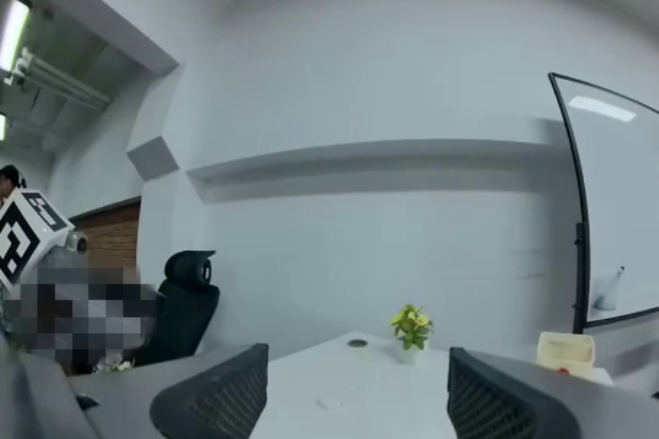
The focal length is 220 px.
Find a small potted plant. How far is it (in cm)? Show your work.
Pixel: (410, 325)
Edge pixels: (407, 306), (419, 352)
Size in the image = √((419 − 407)² + (352 − 306)²) = 48 px
Real size ≈ 12.6 cm
Distance = focal length × real size ÷ size in the image = 220 × 12.6 ÷ 48 = 57.8 cm
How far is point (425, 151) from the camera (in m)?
0.852
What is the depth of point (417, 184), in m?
0.896
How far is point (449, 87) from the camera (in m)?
0.756
